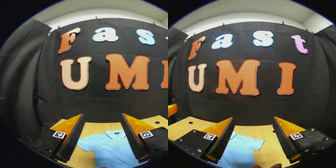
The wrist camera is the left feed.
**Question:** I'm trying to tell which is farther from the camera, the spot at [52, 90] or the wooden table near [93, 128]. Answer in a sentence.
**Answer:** Checking the spot at [52, 90] against the wooden table near [93, 128], the farther from the camera turns out to be the spot at [52, 90].

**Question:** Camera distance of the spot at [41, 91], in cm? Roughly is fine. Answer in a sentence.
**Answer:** The estimated depth of the spot at [41, 91] from the camera is 69 cm.

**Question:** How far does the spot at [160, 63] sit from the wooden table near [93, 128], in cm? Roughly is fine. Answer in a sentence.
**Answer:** The spot at [160, 63] lies at a distance from the wooden table near [93, 128] of about 89 cm.

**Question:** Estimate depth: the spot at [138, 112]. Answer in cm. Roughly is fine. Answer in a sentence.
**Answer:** From the lens, the spot at [138, 112] is about 46 cm away.

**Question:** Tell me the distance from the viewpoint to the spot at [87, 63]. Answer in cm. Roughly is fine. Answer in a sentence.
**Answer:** The estimated depth of the spot at [87, 63] from the camera is 58 cm.

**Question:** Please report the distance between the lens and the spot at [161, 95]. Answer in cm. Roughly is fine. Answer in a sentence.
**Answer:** The spot at [161, 95] is at a depth of 38 cm.

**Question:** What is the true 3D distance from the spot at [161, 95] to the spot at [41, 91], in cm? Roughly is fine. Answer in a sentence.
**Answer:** Measured in 3D, the distance from the spot at [161, 95] to the spot at [41, 91] is 117 cm.

